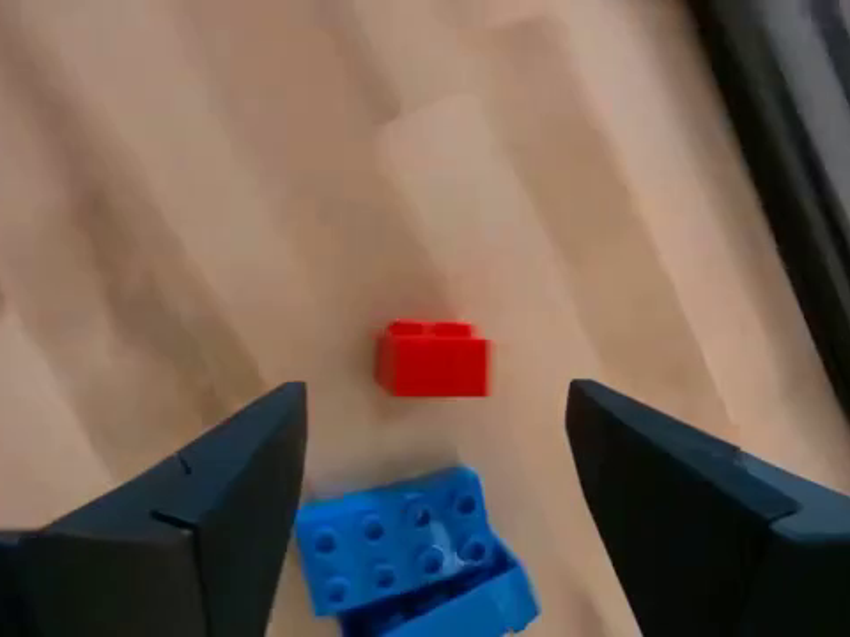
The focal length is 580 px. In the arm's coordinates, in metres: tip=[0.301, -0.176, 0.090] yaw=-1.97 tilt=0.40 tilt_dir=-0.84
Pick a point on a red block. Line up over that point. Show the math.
Red block: pixel (432, 356)
Where the gripper would land: (388, 374)
Gap right in the picture ≈ 0.014 m
Gap up in the picture ≈ 0.006 m
Picture right, in the arm's axes = (cos(yaw), sin(yaw)) = (cos(-1.97), sin(-1.97)) = (-0.389, -0.921)
Picture up, in the arm's axes = (-sin(yaw), cos(yaw)) = (0.921, -0.389)
Move = gap right × picture right + gap up × picture up = 0.014 × (-0.389, -0.921) + 0.006 × (0.921, -0.389) = (0.000, -0.015) m
New position = tip + move = (0.301, -0.176) + (0.000, -0.015) = (0.301, -0.191) m
Length of the move = √(0.000² + (-0.015)²) = 0.015 m
Lined up before the move (within 0.02 m)? 0.015 < 0.02, so yes
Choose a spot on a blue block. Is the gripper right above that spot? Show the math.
Blue block: pixel (394, 538)
Where the gripper would land: (388, 374)
Gap right in the picture ≈ 0.004 m
Gap up in the picture ≈ -0.055 m
Picture right, in the arm's axes = (cos(yaw), sin(yaw)) = (cos(-1.97), sin(-1.97)) = (-0.389, -0.921)
Picture up, in the arm's axes = (-sin(yaw), cos(yaw)) = (0.921, -0.389)
Move = gap right × picture right + gap up × picture up = 0.004 × (-0.389, -0.921) + (-0.055) × (0.921, -0.389) = (-0.052, 0.018) m
New position = tip + move = (0.301, -0.176) + (-0.052, 0.018) = (0.249, -0.158) m
Length of the move = √((-0.052)² + 0.018²) = 0.055 m
Lined up (within 0.02 m)? 0.055 ≥ 0.02, so no
